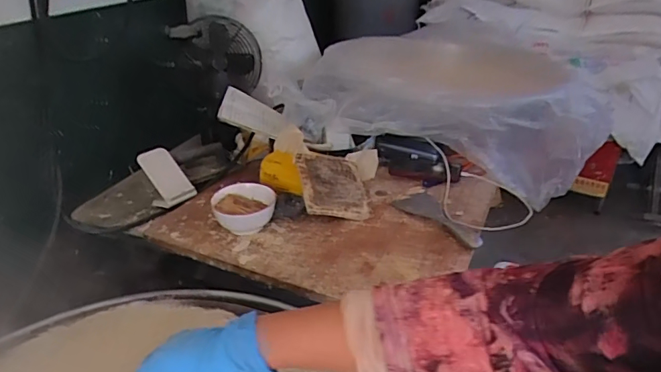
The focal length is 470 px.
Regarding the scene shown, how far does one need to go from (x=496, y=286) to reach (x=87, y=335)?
0.555 metres

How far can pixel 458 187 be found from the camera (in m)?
1.002

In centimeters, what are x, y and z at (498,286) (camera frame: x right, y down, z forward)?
(12.6, 7.5, 35.5)

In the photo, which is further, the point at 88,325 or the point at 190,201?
the point at 190,201

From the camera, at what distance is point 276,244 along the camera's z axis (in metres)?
0.863

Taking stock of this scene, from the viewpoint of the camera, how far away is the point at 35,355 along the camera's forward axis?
2.024 feet

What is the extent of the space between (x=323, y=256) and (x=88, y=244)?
604 millimetres

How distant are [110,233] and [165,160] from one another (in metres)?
0.189

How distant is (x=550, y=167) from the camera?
1.053m

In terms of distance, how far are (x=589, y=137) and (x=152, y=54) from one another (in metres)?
1.021

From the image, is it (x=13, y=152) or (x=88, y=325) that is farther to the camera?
(x=13, y=152)

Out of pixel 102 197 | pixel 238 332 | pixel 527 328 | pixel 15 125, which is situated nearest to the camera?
pixel 527 328

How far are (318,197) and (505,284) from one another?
0.581 metres

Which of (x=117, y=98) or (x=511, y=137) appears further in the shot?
(x=117, y=98)

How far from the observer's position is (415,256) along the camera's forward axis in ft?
2.694

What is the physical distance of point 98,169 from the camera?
1.168 metres

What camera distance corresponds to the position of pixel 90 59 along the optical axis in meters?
1.060

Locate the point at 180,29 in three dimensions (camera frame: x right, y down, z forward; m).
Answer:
(-0.353, -0.367, 1.113)

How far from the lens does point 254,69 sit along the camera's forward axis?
1343 mm

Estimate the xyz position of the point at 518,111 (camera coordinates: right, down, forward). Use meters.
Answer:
(0.395, -0.156, 0.993)

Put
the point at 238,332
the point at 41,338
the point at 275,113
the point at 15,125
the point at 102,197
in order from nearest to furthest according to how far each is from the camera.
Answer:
the point at 238,332, the point at 41,338, the point at 15,125, the point at 102,197, the point at 275,113

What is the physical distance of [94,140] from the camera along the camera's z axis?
3.794ft

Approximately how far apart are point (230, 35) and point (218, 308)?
0.847 metres
